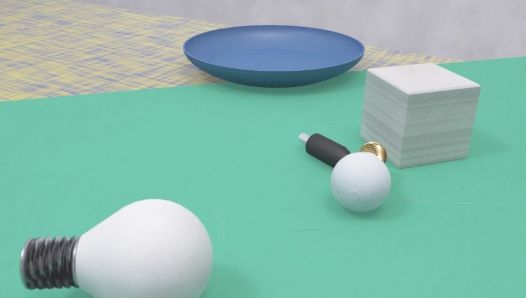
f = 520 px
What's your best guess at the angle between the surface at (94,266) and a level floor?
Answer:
65 degrees.
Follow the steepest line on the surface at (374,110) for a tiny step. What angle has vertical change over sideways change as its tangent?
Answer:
90 degrees.
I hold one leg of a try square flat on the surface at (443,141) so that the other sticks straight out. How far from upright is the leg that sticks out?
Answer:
90 degrees.
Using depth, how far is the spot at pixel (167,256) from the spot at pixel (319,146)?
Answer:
134 mm.
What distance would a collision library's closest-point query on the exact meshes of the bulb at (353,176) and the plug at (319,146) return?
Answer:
5 mm.
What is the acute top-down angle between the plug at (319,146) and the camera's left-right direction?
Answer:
54 degrees.
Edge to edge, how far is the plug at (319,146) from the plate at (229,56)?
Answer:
78 mm.
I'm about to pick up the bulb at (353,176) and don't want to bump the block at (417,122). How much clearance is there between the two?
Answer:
14 mm.
